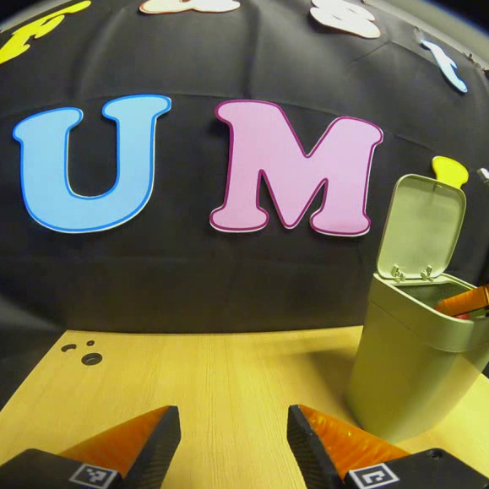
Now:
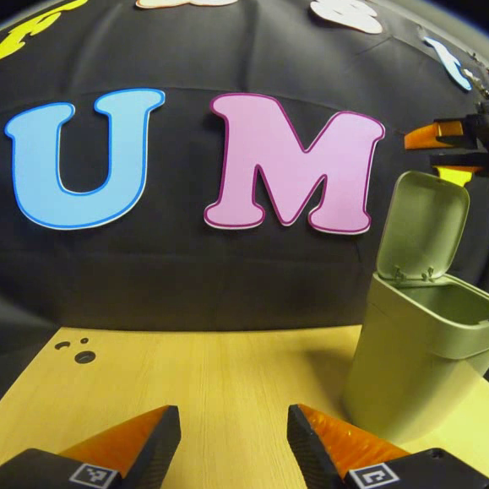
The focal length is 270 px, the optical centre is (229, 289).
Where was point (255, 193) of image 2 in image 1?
[259, 197]
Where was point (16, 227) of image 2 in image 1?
[24, 230]
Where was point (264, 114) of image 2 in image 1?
[267, 120]
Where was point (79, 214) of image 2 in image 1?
[88, 217]
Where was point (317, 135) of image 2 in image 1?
[318, 140]
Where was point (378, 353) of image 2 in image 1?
[379, 352]
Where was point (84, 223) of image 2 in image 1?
[92, 227]
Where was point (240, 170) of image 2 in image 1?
[244, 174]
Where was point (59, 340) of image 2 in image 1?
[65, 343]
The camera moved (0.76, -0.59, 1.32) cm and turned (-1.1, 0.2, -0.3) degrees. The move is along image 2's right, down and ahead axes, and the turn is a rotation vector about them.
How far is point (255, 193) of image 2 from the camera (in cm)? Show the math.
Same point in image 1: (259, 197)
Lens distortion: too large to triangulate
Depth: about 46.3 cm
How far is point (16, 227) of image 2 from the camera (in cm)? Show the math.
Same point in image 1: (24, 230)
Lens distortion: too large to triangulate
Depth: about 41.7 cm
